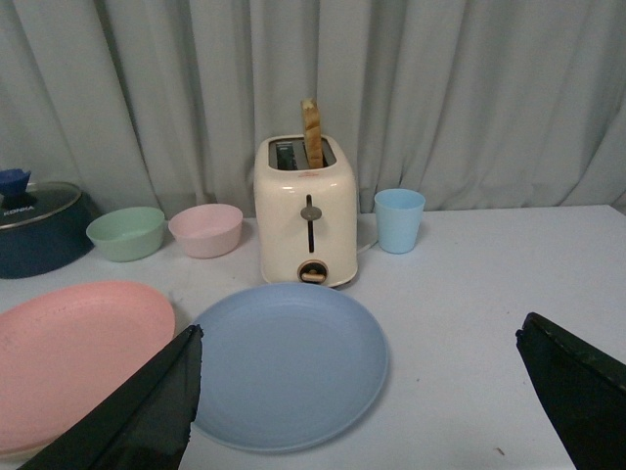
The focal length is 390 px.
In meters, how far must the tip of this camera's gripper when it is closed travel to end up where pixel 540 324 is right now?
0.046

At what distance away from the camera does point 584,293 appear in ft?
1.736

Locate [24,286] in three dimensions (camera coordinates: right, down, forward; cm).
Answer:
(-42.9, 6.9, 57.3)

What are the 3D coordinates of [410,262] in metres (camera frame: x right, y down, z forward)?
(0.149, 0.036, 0.601)

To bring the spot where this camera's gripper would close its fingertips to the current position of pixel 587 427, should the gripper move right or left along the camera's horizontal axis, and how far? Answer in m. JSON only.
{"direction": "right", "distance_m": 0.046}

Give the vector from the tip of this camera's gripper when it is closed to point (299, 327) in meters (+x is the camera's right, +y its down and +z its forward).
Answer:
(-0.025, 0.085, 0.376)

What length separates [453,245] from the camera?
64.3cm

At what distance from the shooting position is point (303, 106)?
20.25 inches

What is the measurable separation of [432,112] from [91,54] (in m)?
0.516

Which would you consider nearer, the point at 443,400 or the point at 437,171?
the point at 443,400

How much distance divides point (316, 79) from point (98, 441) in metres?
0.600

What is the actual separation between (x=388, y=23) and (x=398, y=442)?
1.776 ft

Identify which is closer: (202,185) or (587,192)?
(202,185)

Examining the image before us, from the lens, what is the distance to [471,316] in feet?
1.618

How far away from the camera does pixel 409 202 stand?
0.631 meters

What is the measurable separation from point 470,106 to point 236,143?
1.267 ft

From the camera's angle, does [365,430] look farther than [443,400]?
No

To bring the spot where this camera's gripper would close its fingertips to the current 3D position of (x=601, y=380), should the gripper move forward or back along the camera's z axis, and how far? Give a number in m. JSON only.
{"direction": "back", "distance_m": 0.030}

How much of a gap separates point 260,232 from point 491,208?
481 mm

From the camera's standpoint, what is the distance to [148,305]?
49.6 centimetres

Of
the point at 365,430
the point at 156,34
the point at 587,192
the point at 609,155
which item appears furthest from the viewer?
the point at 587,192

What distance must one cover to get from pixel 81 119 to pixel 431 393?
62.7cm

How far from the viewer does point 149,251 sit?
24.79 inches

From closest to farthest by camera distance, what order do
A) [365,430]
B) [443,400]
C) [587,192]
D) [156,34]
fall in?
[365,430]
[443,400]
[156,34]
[587,192]

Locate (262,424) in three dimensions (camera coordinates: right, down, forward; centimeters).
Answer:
(-4.8, 17.3, 36.4)

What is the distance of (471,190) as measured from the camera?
0.723m

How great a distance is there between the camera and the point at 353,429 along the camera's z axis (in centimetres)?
36.2
